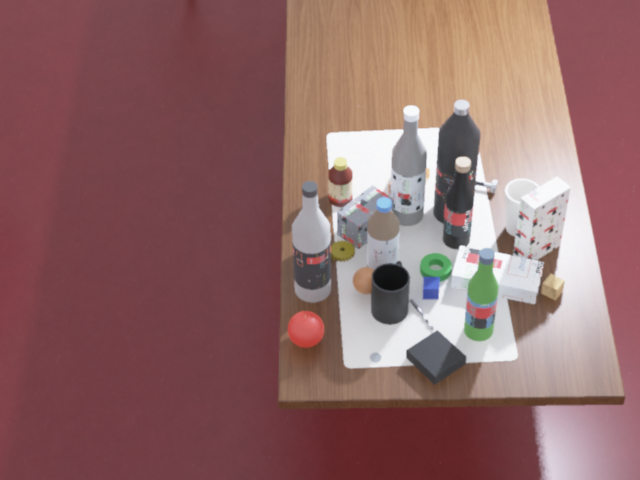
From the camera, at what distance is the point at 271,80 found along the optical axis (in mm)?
4150

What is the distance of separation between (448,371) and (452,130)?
495 millimetres

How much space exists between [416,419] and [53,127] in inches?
59.80

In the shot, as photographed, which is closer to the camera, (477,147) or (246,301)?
(477,147)

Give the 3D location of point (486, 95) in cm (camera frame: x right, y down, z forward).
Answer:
(40.0, -34.7, 315.6)

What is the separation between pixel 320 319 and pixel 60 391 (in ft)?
3.269

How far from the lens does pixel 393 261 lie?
2736 millimetres

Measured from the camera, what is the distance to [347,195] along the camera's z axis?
2.885 meters

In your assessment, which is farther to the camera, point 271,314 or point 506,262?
point 271,314

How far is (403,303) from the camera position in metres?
2.643

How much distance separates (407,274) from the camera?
8.652 ft

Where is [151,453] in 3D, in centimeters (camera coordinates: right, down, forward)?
(-41.1, 52.1, 320.4)

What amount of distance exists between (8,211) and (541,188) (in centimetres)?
173.1

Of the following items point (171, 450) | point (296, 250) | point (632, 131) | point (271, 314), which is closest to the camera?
point (296, 250)

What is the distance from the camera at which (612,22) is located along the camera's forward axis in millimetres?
4321

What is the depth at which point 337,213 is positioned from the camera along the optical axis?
2.799m

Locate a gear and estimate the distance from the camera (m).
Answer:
[342, 251], 2.803 m

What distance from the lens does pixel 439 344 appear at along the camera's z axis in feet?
8.554
